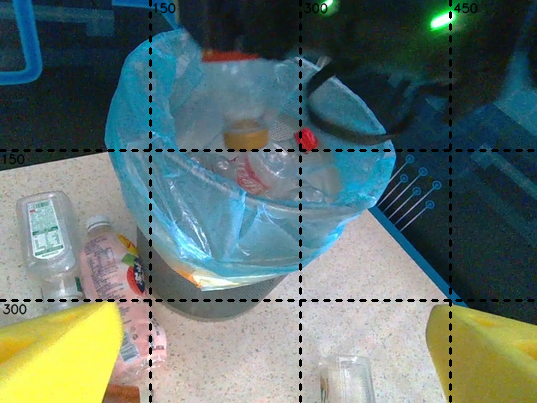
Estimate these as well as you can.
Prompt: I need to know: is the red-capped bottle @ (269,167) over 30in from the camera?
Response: No

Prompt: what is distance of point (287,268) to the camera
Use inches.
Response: Around 11.3in

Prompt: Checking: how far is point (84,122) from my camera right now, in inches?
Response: Around 19.8in

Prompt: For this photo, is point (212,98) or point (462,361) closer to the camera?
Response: Point (462,361)

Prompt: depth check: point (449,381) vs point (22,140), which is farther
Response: Point (22,140)

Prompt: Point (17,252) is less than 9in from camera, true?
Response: No

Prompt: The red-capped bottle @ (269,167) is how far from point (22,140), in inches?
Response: Around 14.7in

